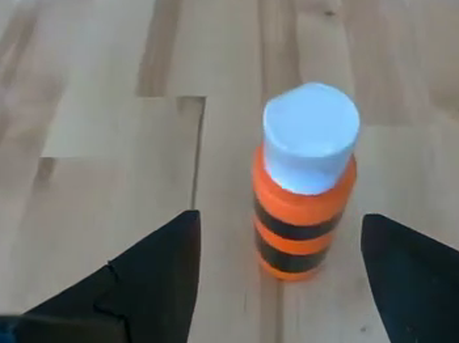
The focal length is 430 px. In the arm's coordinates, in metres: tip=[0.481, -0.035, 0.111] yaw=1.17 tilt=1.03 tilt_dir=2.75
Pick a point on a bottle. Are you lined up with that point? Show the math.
Bottle: at (302, 164)
Where the gripper would land, going straight down: (272, 333)
Offset right in the image ~ 0.005 m
Offset up in the image ~ 0.016 m
Image right, in the arm's axes = (cos(yaw), sin(yaw)) = (cos(1.17), sin(1.17)) = (0.390, 0.921)
Image up, in the arm's axes = (-sin(yaw), cos(yaw)) = (-0.921, 0.390)
Move = offset right * image right + offset up * image up = 0.005 * (0.390, 0.921) + 0.016 * (-0.921, 0.390) = (-0.013, 0.011) m
Target = tip + move = (0.481, -0.035) + (-0.013, 0.011) = (0.468, -0.024) m
Length of the move = sqrt((-0.013)**2 + 0.011**2) = 0.017 m
Lined up (within 0.02 m)? 0.017 < 0.02, so yes
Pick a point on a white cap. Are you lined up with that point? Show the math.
White cap: at (311, 117)
Where the gripper would land, going straight down: (272, 333)
Offset right in the image ~ 0.009 m
Offset up in the image ~ 0.029 m
Image right, in the arm's axes = (cos(yaw), sin(yaw)) = (cos(1.17), sin(1.17)) = (0.390, 0.921)
Image up, in the arm's axes = (-sin(yaw), cos(yaw)) = (-0.921, 0.390)
Move = offset right * image right + offset up * image up = 0.009 * (0.390, 0.921) + 0.029 * (-0.921, 0.390) = (-0.023, 0.020) m
Target = tip + move = (0.481, -0.035) + (-0.023, 0.020) = (0.458, -0.015) m
Length of the move = sqrt((-0.023)**2 + 0.020**2) = 0.030 m
Lined up (within 0.02 m)? 0.030 >= 0.02, so no
